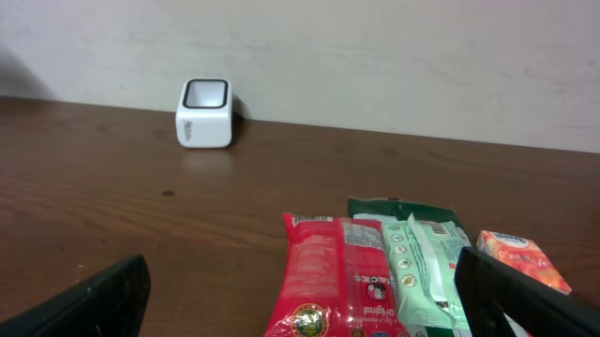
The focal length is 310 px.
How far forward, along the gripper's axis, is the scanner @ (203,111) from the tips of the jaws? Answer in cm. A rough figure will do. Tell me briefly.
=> 40 centimetres more.
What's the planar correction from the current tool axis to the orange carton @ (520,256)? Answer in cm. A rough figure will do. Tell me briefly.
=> You'd move 21 centimetres to the right and 12 centimetres down.
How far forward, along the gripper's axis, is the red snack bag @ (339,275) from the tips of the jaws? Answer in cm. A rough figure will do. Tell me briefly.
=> 12 centimetres more.
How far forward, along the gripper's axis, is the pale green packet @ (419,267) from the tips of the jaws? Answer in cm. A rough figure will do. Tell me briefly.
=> 14 centimetres more.
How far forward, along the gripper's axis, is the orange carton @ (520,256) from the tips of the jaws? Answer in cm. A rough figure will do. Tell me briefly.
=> 15 centimetres more.
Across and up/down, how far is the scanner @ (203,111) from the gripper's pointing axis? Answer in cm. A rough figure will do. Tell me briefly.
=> Move 15 centimetres to the left and 5 centimetres down.
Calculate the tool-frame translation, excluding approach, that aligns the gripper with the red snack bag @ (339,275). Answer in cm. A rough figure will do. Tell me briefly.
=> It's 3 centimetres to the right and 12 centimetres down.
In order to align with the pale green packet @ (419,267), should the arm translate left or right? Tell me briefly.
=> Right for the pale green packet @ (419,267).
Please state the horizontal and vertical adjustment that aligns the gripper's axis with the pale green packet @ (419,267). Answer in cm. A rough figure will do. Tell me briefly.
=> Move 11 centimetres to the right and 12 centimetres down.
